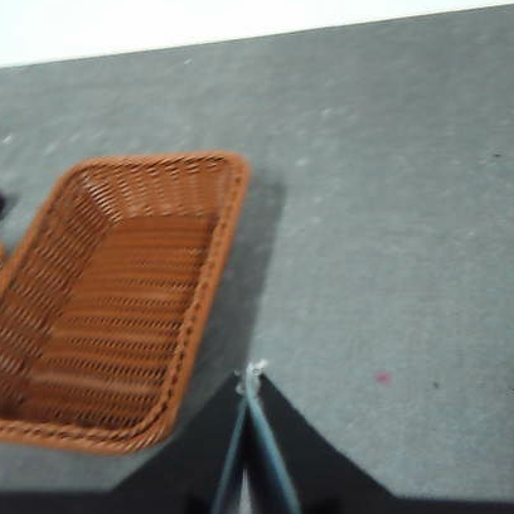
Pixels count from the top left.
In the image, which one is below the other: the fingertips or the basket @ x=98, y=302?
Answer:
the fingertips
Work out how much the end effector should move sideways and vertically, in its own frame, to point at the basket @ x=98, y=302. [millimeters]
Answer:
left 137 millimeters, down 133 millimeters
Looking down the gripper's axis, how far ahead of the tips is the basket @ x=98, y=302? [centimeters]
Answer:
34.6 centimeters
